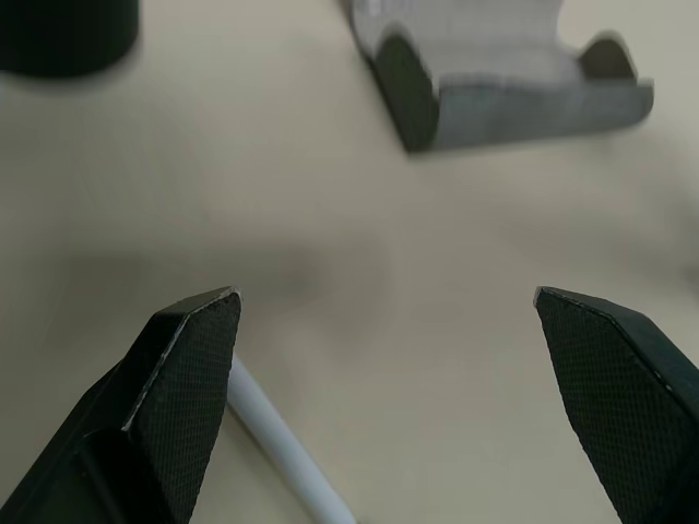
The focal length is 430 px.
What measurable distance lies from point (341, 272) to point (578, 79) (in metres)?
0.22

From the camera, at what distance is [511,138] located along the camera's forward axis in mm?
219

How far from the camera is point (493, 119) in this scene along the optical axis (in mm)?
199

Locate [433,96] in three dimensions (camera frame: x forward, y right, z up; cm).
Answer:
(18.0, 3.4, 7.0)

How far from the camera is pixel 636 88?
0.23m

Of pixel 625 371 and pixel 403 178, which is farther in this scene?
pixel 403 178

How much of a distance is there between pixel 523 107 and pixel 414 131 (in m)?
0.06

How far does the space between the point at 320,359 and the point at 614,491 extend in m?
0.09

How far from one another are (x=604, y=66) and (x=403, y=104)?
0.489ft

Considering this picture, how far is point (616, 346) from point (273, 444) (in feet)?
0.31

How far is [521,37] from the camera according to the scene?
10.45 inches

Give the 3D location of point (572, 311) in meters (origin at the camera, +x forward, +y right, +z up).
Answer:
(0.087, 0.044, -0.010)

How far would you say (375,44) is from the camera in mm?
214

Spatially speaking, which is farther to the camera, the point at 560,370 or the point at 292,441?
the point at 292,441

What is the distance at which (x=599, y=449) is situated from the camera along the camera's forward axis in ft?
0.25

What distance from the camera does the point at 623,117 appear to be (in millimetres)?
246

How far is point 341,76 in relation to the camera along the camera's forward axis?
20.0 cm

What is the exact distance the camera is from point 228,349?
0.301ft

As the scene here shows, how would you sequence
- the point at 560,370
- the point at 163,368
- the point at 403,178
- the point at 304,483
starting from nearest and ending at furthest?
1. the point at 163,368
2. the point at 560,370
3. the point at 304,483
4. the point at 403,178

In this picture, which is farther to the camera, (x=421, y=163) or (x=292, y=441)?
(x=421, y=163)

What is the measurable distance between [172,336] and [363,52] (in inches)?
7.39

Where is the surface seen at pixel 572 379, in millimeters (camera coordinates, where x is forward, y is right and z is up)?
(86, 44, -23)

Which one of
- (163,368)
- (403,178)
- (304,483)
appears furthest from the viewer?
(403,178)
